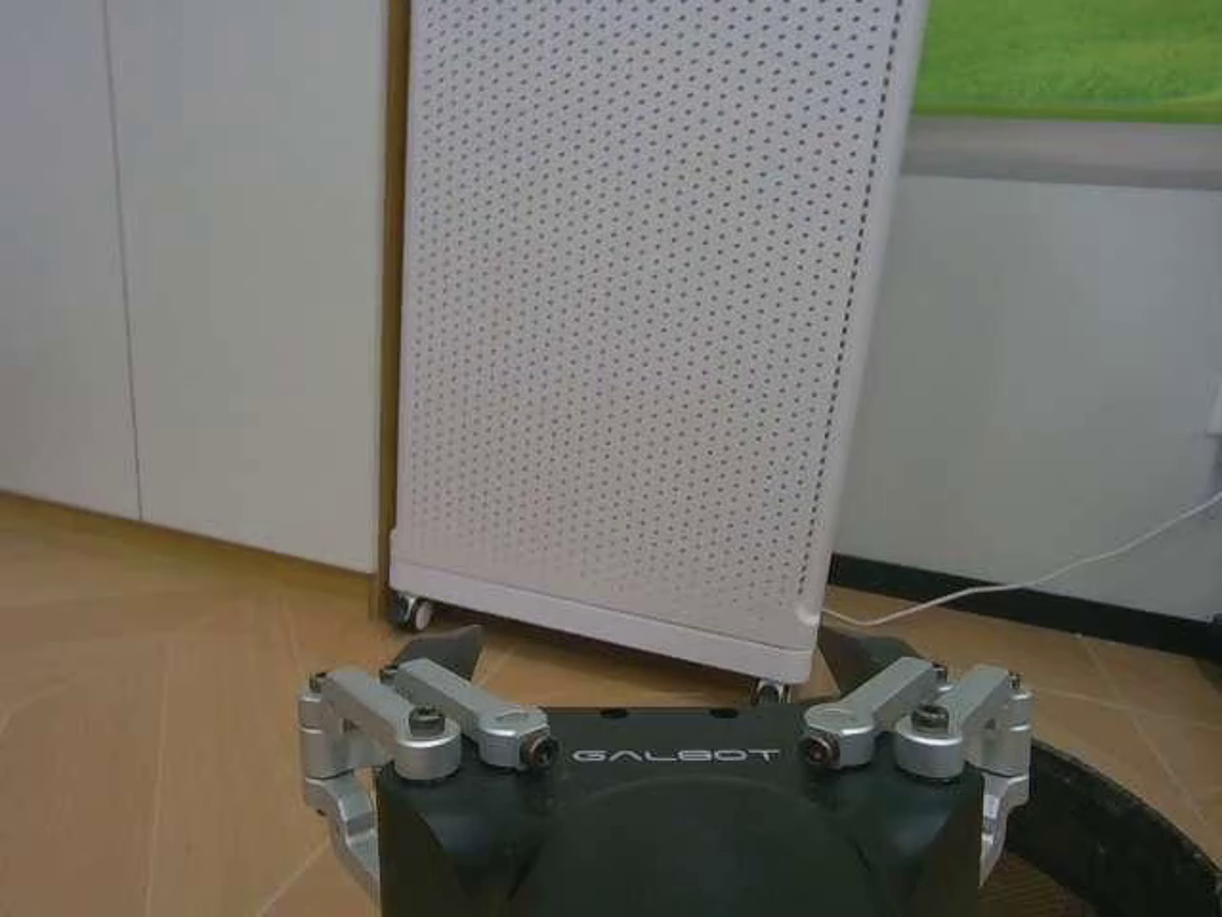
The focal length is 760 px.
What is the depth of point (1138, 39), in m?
1.028
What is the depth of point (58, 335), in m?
1.062
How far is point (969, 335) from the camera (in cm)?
117.3
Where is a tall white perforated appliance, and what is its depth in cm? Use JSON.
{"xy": [652, 182], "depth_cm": 79.0}
